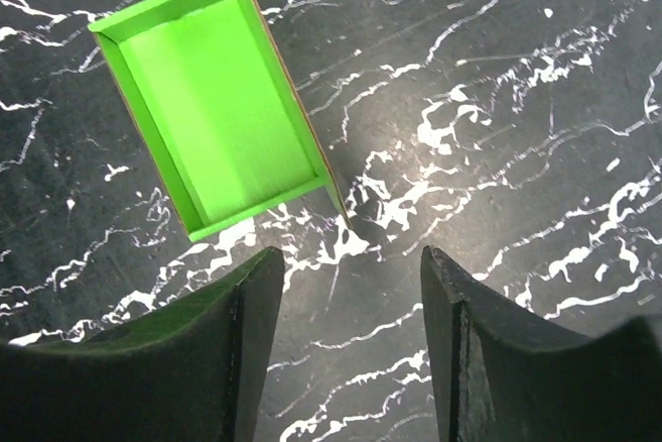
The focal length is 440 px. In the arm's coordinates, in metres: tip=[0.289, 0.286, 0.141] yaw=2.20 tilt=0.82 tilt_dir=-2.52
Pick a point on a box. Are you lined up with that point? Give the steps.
Box: at (188, 48)
Going straight down, the gripper lands at: (355, 222)
Offset right in the picture: about -0.098 m
Offset up in the picture: about 0.103 m
Picture right, in the arm's axes = (cos(yaw), sin(yaw)) = (cos(2.20), sin(2.20)) = (-0.589, 0.808)
Picture up, in the arm's axes = (-sin(yaw), cos(yaw)) = (-0.808, -0.589)
Move = offset right * picture right + offset up * picture up = -0.098 * (-0.589, 0.808) + 0.103 * (-0.808, -0.589) = (-0.026, -0.140) m
New position = tip + move = (0.289, 0.286) + (-0.026, -0.140) = (0.263, 0.146) m
Length of the move = sqrt((-0.026)^2 + (-0.140)^2) = 0.142 m
Lined up (within 0.02 m)? 0.142 >= 0.02, so no
